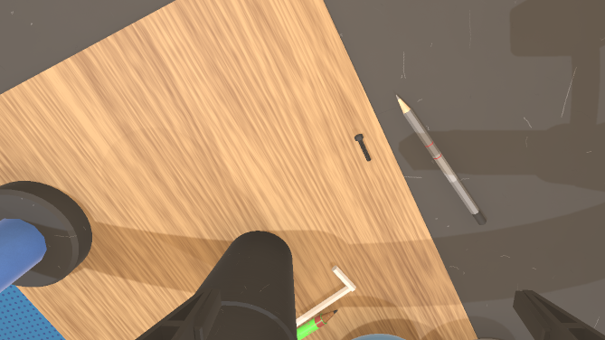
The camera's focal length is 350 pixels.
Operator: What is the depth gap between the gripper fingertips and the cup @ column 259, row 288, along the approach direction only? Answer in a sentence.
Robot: The forward offset of the cup @ column 259, row 288 from the gripper's fingertips along the gripper's pointing direction is 0.102 m.
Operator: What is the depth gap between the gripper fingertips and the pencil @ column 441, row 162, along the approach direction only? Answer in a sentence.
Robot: The forward offset of the pencil @ column 441, row 162 from the gripper's fingertips along the gripper's pointing direction is 0.183 m.
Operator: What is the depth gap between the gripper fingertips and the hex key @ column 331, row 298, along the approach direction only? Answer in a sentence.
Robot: The forward offset of the hex key @ column 331, row 298 from the gripper's fingertips along the gripper's pointing direction is 0.182 m.
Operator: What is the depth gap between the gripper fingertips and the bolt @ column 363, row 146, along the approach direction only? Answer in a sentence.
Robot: The forward offset of the bolt @ column 363, row 146 from the gripper's fingertips along the gripper's pointing direction is 0.181 m.
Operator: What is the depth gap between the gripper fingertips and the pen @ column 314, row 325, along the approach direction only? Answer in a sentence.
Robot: The forward offset of the pen @ column 314, row 325 from the gripper's fingertips along the gripper's pointing direction is 0.178 m.
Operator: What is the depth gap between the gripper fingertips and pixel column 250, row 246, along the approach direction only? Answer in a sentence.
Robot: The forward offset of pixel column 250, row 246 from the gripper's fingertips along the gripper's pointing direction is 0.154 m.
